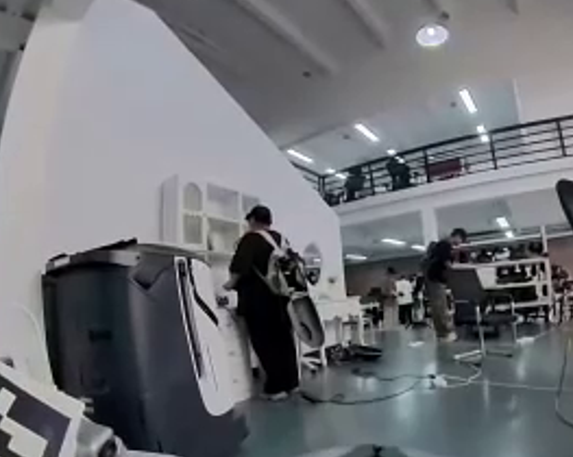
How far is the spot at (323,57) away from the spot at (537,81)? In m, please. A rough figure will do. It's about 4.1 meters.
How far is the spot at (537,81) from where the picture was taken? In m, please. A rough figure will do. I'd say 4.6 meters.
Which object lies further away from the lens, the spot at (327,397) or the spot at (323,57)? The spot at (323,57) is farther.
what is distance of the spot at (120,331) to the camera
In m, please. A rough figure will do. I'd say 1.2 meters.
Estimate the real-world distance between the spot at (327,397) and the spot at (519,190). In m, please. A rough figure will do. 4.6 meters or so.
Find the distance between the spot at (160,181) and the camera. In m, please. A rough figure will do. That's 2.9 meters.
